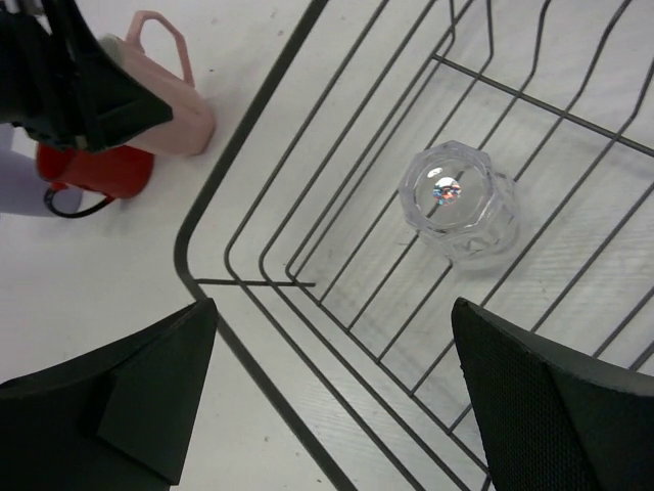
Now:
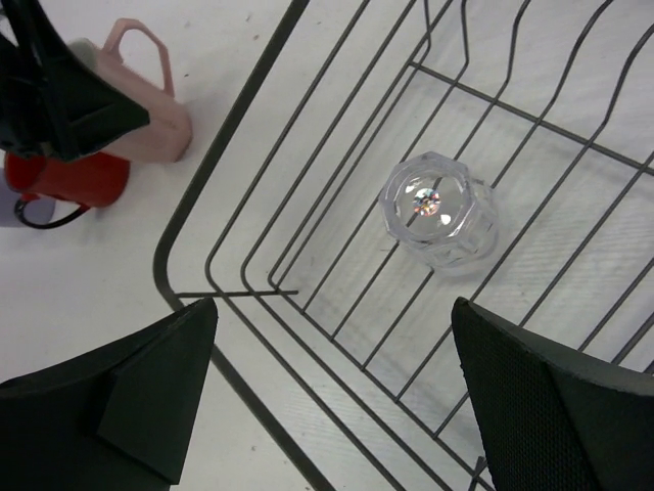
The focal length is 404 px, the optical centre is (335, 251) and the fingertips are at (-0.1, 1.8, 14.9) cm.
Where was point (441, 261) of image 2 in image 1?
[460, 252]
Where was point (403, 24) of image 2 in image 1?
[426, 17]
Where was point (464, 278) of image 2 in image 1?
[483, 273]
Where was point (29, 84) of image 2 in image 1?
[60, 78]
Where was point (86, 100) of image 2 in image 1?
[113, 95]
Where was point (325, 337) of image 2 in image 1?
[341, 329]
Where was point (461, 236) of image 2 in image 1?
[481, 227]
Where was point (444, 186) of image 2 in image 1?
[466, 181]
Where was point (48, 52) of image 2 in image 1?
[81, 49]
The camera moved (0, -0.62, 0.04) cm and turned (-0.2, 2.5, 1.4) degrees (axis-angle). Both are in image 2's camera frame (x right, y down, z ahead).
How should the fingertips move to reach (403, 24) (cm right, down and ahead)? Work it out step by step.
Same point in image 1: (426, 17)
Lens distortion: small
Without the rotation = (426, 17) rotated by (0.2, -2.5, -1.4) degrees = (402, 15)
Shift in y = 15 - 24 = -9 px, too small to triangulate
Depth ≈ 31.5 cm
Right of the camera ≈ 5.4 cm
Down from the camera ≈ -18.0 cm
From the fingertips = (right, down, depth) - fingertips = (5.4, -18.0, 31.5) - (-0.1, 1.8, 14.9) = (5.5, -19.8, 16.6) cm
If I closed now, would that point be between the fingertips? no
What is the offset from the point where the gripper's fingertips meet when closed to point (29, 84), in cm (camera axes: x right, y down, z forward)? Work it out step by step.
Same point in image 1: (60, 78)
Lens distortion: small
Without the rotation = (60, 78) rotated by (0.2, -2.5, -1.4) degrees = (29, 78)
Shift in y = 78 - 84 = -6 px, too small to triangulate
Depth ≈ 24.4 cm
Right of the camera ≈ -18.8 cm
Down from the camera ≈ -10.3 cm
From the fingertips = (right, down, depth) - fingertips = (-18.8, -10.3, 24.4) - (-0.1, 1.8, 14.9) = (-18.7, -12.1, 9.5) cm
If I closed now, would that point be between the fingertips? no
